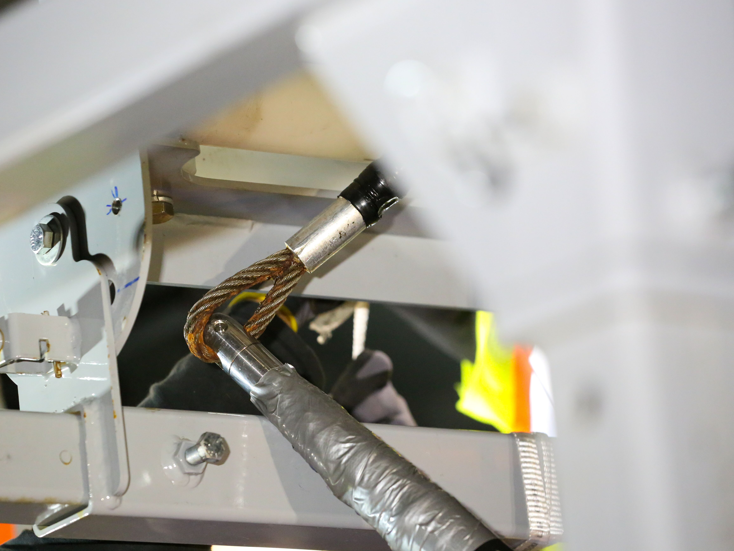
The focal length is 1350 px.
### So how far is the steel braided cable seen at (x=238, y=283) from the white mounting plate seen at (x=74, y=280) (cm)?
About 14.4 cm.

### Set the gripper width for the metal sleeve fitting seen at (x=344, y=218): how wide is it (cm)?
About 3.5 cm.

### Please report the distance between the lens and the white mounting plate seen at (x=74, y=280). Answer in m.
About 1.178 m.

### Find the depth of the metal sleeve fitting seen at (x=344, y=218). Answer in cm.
About 118.7 cm.

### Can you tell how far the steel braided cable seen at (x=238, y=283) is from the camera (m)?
About 1.186 m.

